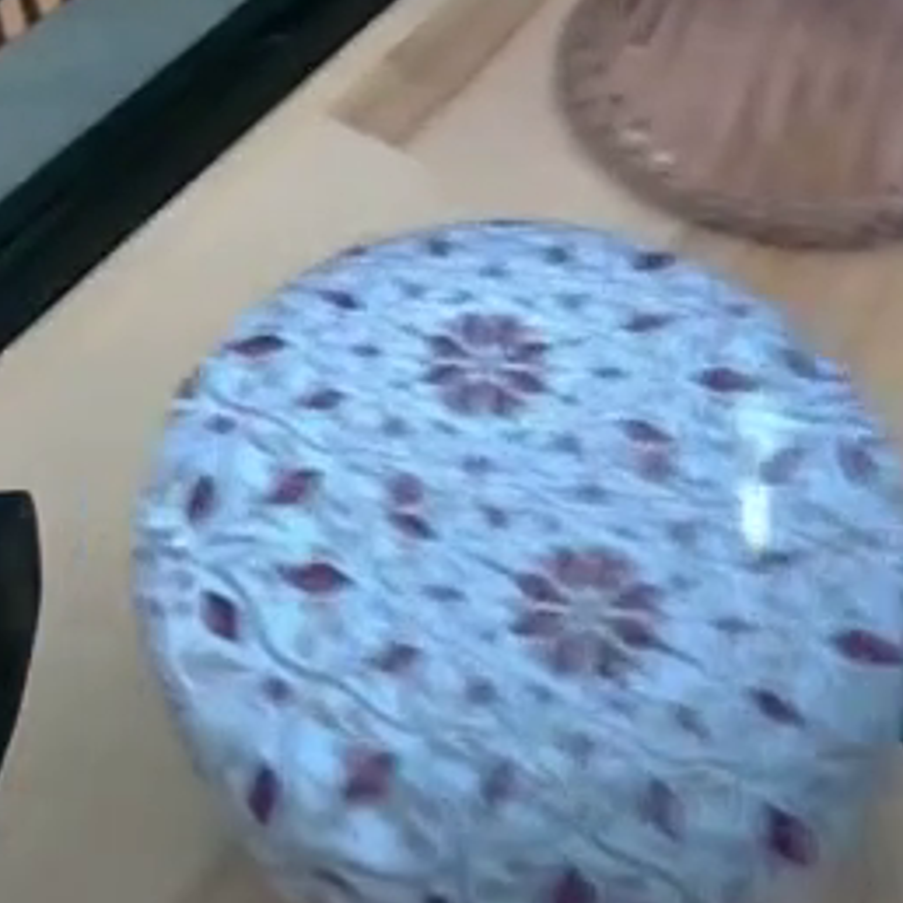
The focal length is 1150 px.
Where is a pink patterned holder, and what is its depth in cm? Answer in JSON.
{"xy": [533, 540], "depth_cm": 8.4}
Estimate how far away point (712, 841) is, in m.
0.075
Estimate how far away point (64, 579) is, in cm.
13.0
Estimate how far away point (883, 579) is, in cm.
8.2
